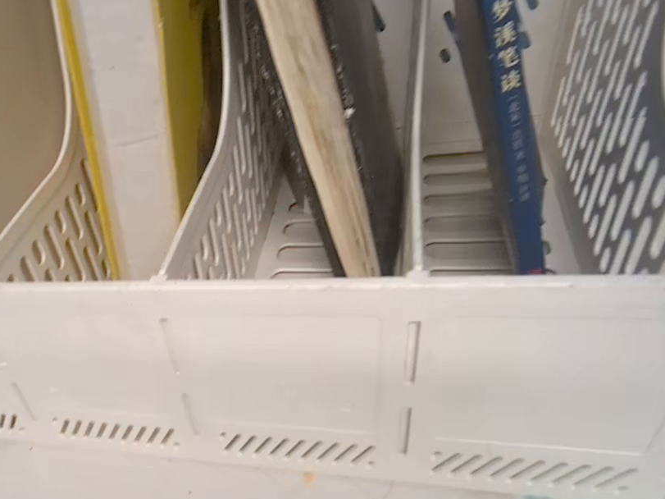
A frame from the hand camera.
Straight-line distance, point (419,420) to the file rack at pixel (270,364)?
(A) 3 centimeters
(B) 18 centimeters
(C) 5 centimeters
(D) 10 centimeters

C

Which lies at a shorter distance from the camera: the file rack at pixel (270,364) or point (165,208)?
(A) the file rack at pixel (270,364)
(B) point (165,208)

A

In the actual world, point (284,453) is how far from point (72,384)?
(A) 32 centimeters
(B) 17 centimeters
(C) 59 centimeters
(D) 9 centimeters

D

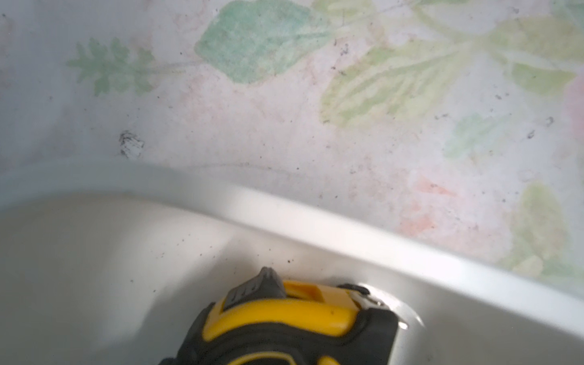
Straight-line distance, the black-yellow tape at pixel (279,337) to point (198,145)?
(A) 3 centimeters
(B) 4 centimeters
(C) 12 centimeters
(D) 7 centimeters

D

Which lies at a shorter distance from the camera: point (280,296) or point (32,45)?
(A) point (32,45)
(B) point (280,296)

B

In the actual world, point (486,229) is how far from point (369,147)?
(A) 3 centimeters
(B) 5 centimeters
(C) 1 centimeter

B

